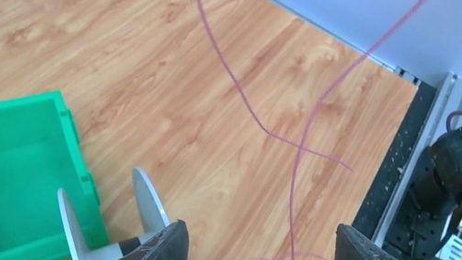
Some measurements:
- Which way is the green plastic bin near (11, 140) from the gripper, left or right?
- left
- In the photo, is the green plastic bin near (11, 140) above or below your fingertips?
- The green plastic bin near (11, 140) appears above the fingertips in the photo.
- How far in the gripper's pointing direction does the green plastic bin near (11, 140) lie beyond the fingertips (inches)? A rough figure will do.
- 10 in from the fingertips.
